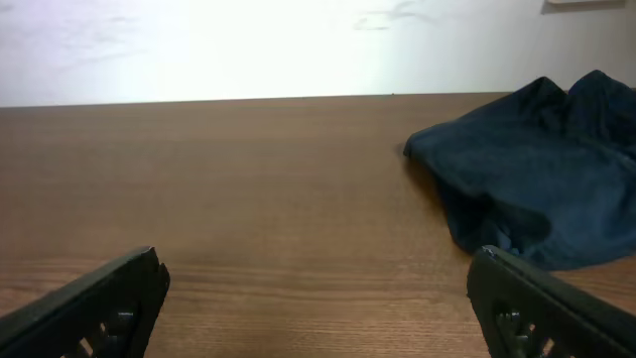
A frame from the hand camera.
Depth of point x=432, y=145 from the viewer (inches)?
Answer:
Roughly 14.5in.
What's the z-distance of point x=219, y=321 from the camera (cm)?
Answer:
Maybe 25.8cm.
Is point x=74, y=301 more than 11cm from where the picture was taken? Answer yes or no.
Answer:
No.
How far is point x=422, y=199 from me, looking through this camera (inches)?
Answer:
I'd say 14.3in.
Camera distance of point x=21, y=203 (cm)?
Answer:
It's about 39.0cm away.
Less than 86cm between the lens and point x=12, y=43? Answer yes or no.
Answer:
Yes.
